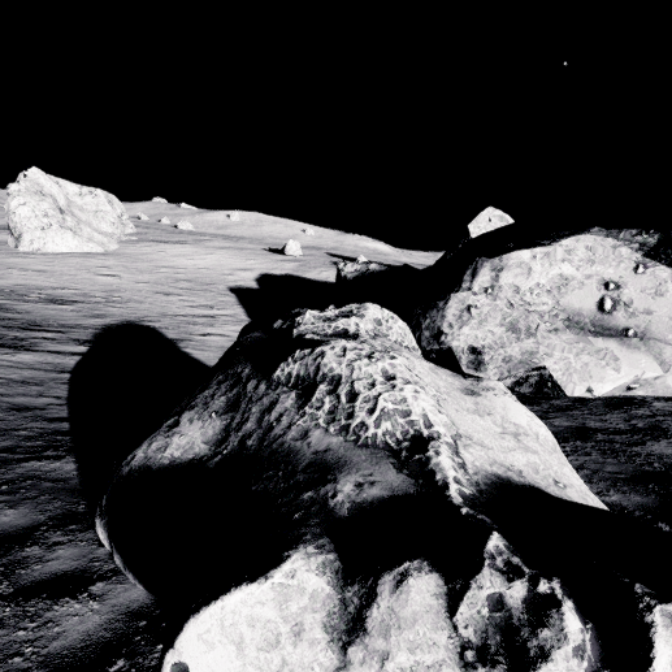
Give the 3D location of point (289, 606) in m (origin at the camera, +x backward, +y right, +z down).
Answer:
(-2.11, -0.25, 1.44)

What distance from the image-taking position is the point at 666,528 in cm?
594

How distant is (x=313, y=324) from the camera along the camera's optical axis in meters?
5.37

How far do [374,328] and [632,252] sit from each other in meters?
11.2

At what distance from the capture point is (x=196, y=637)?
83.1 inches

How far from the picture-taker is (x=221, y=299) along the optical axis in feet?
102

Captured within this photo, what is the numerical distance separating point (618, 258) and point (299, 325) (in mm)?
12032

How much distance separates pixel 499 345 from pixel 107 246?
40.7 m

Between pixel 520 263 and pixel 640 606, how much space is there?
13.5 metres

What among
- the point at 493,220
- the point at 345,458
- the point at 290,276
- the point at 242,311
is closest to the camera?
the point at 345,458

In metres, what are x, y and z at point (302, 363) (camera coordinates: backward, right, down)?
(-4.09, -0.34, 0.28)

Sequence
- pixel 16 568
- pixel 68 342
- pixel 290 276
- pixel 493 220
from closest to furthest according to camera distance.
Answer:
pixel 16 568 < pixel 68 342 < pixel 493 220 < pixel 290 276

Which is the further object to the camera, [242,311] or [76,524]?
[242,311]

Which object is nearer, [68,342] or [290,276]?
[68,342]

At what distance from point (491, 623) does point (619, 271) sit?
14.0 metres

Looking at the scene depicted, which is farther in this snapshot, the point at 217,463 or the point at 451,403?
the point at 451,403

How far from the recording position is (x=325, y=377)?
12.6ft

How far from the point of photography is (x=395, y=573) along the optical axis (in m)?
2.03

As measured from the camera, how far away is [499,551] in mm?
2002

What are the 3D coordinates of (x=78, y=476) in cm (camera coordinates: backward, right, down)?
(-589, -376, 206)

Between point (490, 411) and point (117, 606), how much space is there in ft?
13.4

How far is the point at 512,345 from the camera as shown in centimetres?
1337

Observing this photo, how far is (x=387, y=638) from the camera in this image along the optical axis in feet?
6.24
